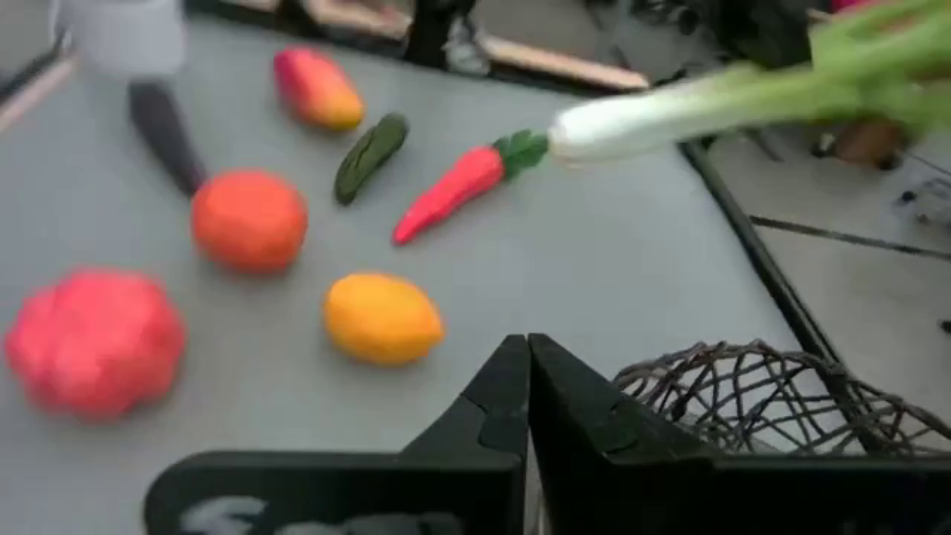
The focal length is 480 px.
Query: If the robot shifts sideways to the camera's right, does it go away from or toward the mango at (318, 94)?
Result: away from
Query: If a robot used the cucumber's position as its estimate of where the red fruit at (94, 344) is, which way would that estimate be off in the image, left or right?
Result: right
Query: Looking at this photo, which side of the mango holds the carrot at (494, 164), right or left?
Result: right
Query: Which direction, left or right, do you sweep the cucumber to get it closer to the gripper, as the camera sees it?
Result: right
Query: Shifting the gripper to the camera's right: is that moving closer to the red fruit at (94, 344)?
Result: no
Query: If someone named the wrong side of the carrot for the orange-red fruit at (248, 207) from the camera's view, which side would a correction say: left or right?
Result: left
